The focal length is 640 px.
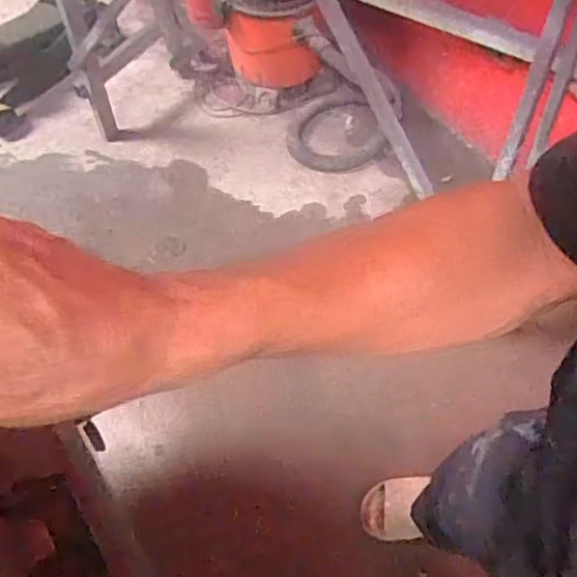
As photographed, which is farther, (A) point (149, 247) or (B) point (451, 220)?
(A) point (149, 247)

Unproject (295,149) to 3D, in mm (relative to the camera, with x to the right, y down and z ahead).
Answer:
(31, -407, 1871)

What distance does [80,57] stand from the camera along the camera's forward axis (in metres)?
1.588

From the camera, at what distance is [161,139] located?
6.284 feet

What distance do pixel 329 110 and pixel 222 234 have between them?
517 millimetres

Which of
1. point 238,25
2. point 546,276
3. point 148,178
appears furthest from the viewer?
point 148,178

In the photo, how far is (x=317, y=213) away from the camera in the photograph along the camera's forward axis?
5.814 ft

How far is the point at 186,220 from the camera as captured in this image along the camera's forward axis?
69.53 inches

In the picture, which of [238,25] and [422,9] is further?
[238,25]

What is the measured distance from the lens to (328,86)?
192.2 cm

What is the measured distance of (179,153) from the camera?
74.70 inches

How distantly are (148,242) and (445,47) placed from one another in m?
0.917

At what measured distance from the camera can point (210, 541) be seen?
4.158 feet

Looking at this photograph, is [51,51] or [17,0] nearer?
[51,51]

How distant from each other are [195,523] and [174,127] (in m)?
1.155

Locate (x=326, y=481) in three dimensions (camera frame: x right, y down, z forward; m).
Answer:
(0.087, 0.399, 1.344)

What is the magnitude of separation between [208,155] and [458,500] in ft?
4.478

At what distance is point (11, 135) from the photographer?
6.429 ft

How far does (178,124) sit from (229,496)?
1121 millimetres

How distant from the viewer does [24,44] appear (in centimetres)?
187.1

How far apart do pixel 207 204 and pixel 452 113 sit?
0.729 m

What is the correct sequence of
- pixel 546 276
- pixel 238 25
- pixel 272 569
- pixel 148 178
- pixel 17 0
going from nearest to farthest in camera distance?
pixel 546 276, pixel 272 569, pixel 238 25, pixel 148 178, pixel 17 0

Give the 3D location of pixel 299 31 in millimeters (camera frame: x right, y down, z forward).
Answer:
(39, -691, 1714)
